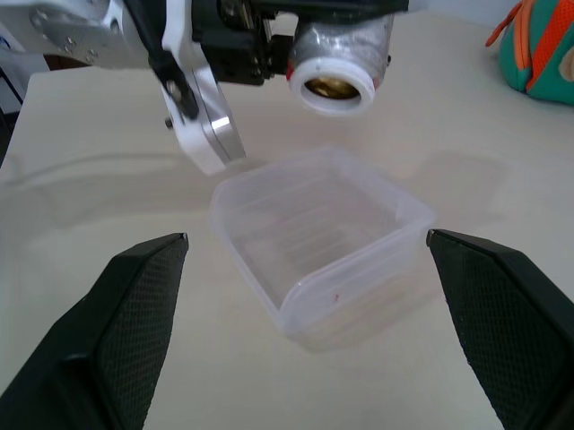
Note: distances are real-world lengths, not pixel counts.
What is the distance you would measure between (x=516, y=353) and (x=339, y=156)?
22.4 cm

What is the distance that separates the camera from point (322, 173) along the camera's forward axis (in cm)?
28.8

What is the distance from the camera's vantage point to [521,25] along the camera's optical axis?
1.409 ft

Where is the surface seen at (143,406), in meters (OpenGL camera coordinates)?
(-0.027, -0.038, -0.070)

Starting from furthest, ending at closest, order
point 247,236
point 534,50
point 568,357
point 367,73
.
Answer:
point 534,50 > point 247,236 > point 367,73 > point 568,357

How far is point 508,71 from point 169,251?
508 millimetres

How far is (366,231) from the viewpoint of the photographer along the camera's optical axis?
0.841 feet

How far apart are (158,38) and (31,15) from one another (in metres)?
0.083

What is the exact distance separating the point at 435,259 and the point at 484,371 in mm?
33

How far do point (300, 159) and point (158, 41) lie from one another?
0.121 meters

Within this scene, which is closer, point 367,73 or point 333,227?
point 367,73

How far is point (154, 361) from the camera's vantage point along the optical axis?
76 millimetres

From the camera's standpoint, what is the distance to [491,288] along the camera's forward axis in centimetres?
7.3

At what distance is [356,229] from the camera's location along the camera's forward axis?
258 mm

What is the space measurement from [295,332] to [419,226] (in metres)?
0.091

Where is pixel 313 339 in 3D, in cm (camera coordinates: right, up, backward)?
(1.8, -6.9, -19.5)

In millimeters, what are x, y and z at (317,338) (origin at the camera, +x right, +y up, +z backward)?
(20, -69, -195)

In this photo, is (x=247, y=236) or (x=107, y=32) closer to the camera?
(x=107, y=32)

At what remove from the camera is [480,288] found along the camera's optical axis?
77mm

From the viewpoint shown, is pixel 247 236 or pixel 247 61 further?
pixel 247 236

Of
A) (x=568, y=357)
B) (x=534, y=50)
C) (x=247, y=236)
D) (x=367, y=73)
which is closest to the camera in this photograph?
(x=568, y=357)

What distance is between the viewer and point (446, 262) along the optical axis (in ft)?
0.304

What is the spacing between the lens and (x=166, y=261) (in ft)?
0.278
